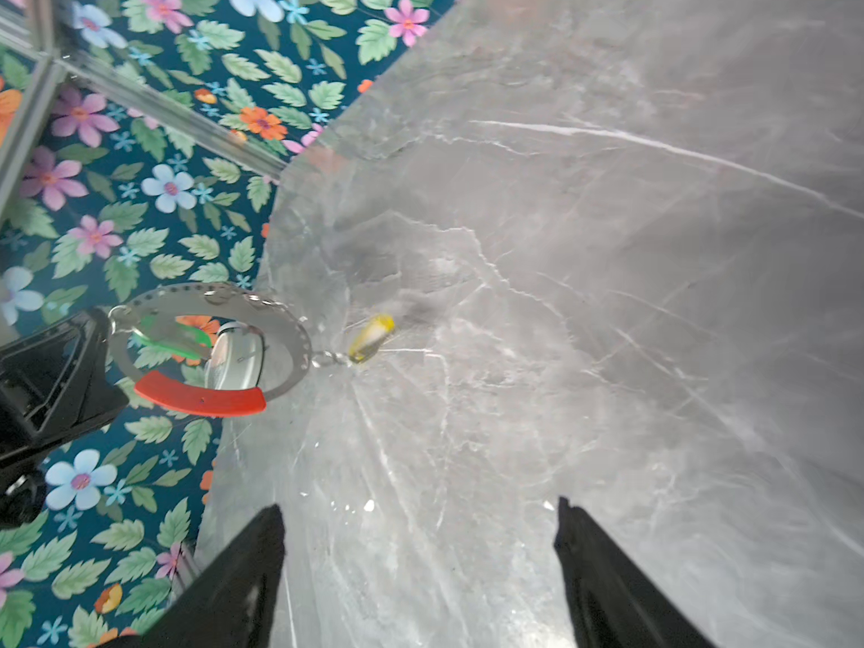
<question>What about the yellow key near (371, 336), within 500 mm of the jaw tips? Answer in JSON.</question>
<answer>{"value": true}</answer>
